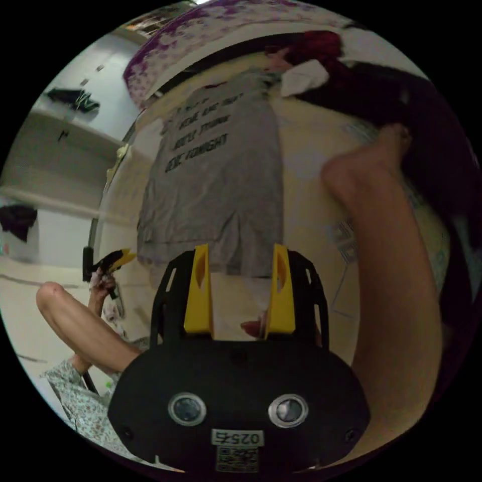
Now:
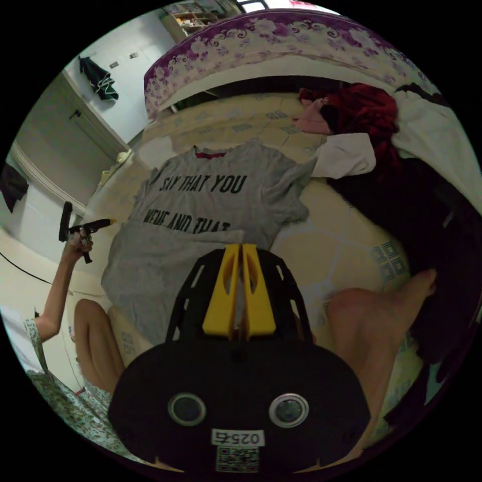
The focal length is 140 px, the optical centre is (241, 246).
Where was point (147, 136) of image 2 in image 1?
[140, 125]
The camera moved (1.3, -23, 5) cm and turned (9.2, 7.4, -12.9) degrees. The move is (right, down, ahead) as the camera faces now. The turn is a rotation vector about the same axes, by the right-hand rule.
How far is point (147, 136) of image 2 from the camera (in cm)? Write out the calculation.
Same point in image 1: (140, 125)
Lens distortion: too large to triangulate
Depth by eye ≈ 77.4 cm
